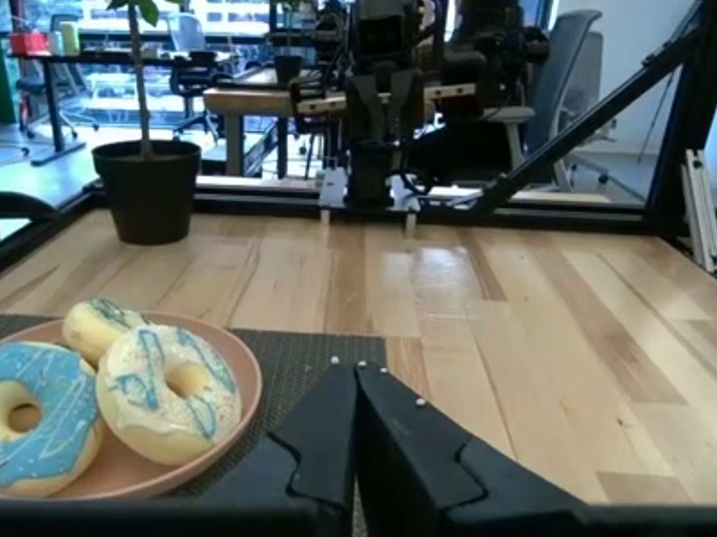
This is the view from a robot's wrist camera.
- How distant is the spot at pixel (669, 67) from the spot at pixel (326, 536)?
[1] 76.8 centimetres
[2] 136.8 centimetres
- 1
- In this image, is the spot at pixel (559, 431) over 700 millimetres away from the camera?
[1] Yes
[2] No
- 2
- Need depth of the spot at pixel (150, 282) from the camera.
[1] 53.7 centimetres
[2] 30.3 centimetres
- 1
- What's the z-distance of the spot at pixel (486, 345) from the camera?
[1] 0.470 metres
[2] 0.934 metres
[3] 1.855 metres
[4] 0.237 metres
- 1
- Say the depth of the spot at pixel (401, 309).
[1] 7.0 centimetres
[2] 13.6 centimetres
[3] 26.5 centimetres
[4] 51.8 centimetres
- 4
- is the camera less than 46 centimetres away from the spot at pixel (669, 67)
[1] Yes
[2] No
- 2
